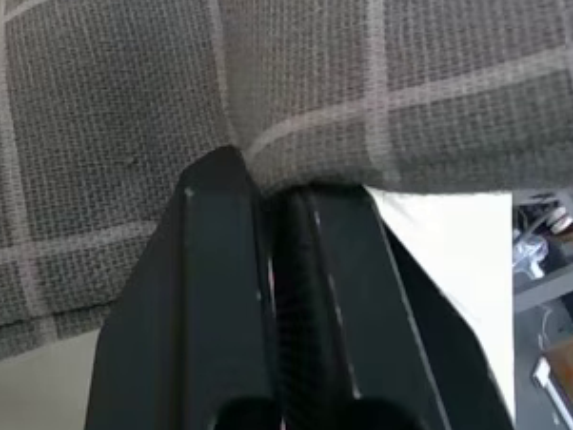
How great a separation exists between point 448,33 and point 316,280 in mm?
32

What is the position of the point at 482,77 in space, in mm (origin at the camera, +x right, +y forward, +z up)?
(20, 78, 14)

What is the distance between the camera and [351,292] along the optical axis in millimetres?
67

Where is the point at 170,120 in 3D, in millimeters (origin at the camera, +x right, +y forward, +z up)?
(-16, 103, 13)

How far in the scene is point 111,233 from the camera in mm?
97

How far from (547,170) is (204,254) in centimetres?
3.7

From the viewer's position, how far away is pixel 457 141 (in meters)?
0.078

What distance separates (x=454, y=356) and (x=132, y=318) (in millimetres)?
28

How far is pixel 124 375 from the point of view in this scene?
6.3 cm

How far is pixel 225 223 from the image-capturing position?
7.1cm

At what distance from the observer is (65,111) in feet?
0.331

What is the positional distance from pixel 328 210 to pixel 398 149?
1.0 cm

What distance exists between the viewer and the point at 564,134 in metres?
0.077

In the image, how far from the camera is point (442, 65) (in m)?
0.080

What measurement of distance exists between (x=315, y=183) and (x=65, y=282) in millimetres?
36

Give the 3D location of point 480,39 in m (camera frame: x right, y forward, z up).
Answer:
(0.020, 0.080, 0.019)

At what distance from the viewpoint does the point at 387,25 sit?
3.29 inches
